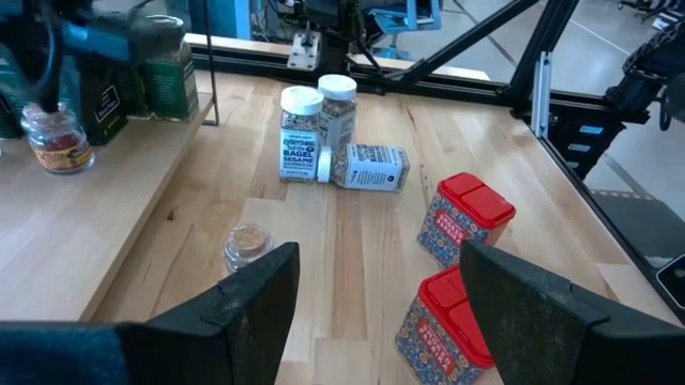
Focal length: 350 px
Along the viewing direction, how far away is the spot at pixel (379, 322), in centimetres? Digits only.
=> 30.2
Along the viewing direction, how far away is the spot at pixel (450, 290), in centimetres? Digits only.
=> 23.8
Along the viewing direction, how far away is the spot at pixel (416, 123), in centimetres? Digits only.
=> 58.3
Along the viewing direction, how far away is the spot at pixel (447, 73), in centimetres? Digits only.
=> 71.9
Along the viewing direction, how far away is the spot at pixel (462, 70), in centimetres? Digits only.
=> 75.5
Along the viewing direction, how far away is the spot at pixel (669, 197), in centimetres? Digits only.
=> 194.8
